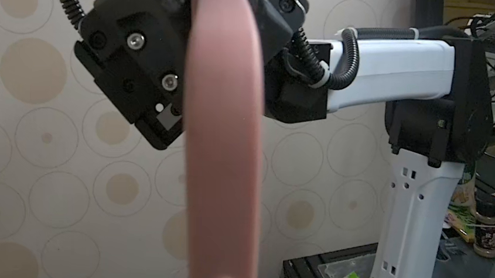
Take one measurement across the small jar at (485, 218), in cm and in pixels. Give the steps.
True size ≈ 11.7 cm
Edges: (485, 257), (486, 194)
Apparent size = √((486 − 485)² + (257 − 194)²) = 63 px
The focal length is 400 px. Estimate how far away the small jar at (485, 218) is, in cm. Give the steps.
Depth = focal length × true size ÷ apparent size = 400 × 11.7 ÷ 63 = 74.3 cm
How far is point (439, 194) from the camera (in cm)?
42.3
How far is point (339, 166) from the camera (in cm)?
77.8
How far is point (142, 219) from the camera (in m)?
0.74
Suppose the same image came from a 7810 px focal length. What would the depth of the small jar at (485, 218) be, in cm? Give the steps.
Depth = focal length × true size ÷ apparent size = 7810 × 11.7 ÷ 63 = 1450.4 cm
